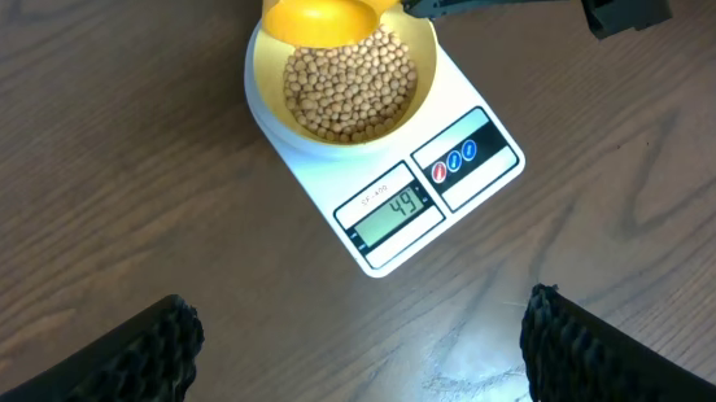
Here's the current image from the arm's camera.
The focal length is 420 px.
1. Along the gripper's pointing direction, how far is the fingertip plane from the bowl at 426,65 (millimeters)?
214 mm more.
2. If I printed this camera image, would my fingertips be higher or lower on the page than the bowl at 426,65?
In the camera image, the fingertips appear lower than the bowl at 426,65.
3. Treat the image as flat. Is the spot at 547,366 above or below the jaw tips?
The spot at 547,366 appears below the jaw tips in the image.
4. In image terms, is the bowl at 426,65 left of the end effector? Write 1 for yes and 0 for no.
0
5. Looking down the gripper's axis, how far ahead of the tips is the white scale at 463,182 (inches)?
It's 8.4 in.
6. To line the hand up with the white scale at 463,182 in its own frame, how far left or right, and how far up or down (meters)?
Shift 0.078 m right and 0.077 m down.
